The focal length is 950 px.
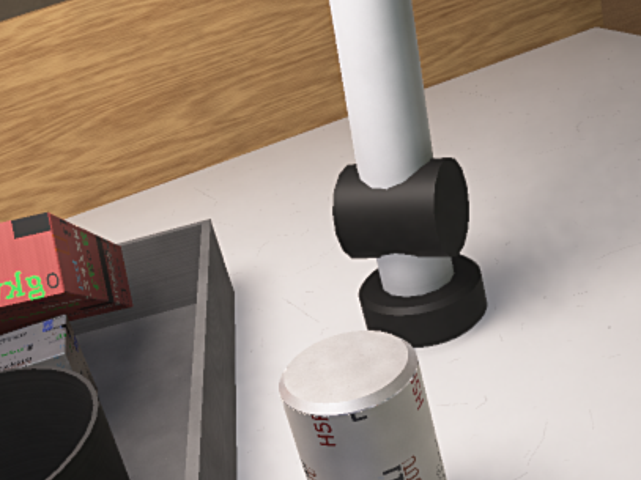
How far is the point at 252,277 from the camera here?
876mm

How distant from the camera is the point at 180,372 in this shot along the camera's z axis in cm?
74.6

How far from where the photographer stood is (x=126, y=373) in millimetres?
764

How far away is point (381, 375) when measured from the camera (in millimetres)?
476

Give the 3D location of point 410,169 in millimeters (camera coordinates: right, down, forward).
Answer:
(62, -49, 664)

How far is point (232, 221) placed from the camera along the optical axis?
1014 millimetres

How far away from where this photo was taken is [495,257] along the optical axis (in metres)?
0.796

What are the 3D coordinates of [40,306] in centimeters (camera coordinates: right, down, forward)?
(-18.9, 4.5, 63.6)

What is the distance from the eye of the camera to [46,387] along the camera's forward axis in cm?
60.6

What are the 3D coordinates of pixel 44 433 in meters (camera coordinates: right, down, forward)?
(-0.183, 0.129, 0.625)

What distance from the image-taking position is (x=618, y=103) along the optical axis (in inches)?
41.09

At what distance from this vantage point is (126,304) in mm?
762
